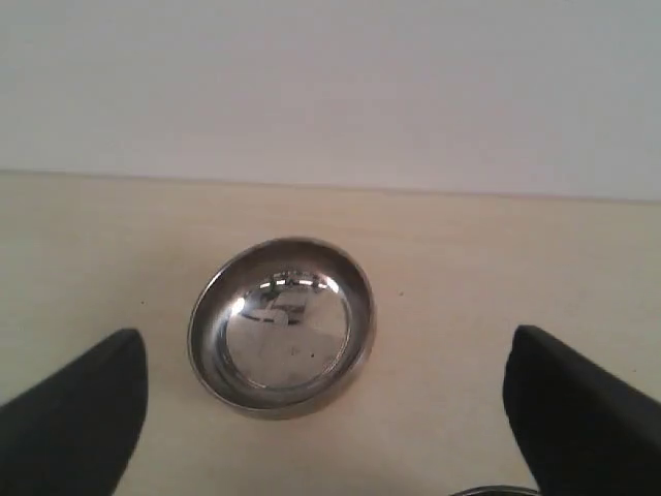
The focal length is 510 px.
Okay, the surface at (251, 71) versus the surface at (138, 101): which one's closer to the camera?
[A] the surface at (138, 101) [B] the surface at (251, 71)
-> B
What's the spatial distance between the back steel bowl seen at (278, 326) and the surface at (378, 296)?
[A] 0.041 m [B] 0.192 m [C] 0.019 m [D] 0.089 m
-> D
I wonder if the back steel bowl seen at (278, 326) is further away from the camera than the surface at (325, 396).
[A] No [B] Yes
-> B
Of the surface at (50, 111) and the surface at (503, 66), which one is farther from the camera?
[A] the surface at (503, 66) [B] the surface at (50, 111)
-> B
